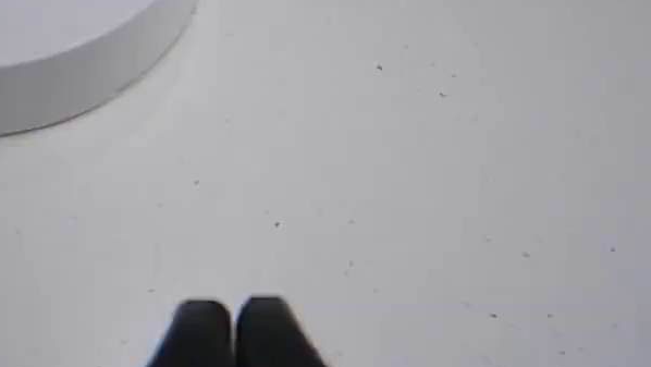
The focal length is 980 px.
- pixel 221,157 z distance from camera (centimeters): 29
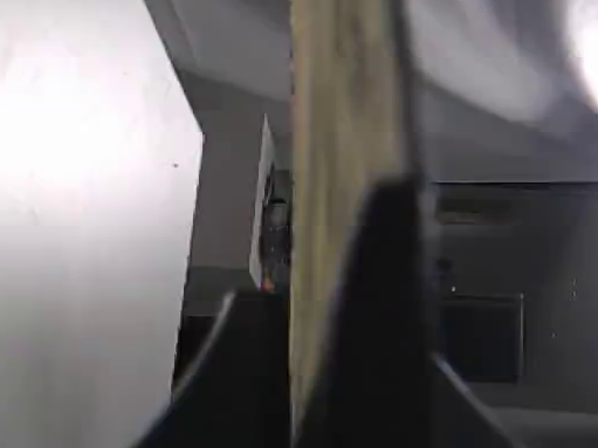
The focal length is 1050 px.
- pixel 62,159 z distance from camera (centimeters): 57
